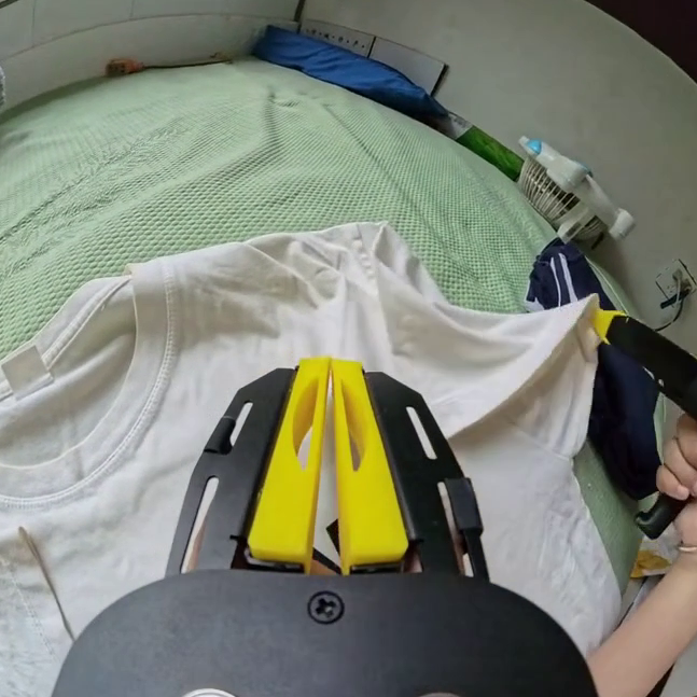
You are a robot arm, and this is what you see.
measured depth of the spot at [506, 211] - 58.1 centimetres
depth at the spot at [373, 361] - 24.6 centimetres
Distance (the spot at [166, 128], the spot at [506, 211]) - 70.3 centimetres
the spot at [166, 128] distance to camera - 42.7 centimetres
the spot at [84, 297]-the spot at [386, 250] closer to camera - the spot at [84, 297]
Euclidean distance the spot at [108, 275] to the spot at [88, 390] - 11.3 centimetres
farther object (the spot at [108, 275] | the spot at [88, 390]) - the spot at [108, 275]
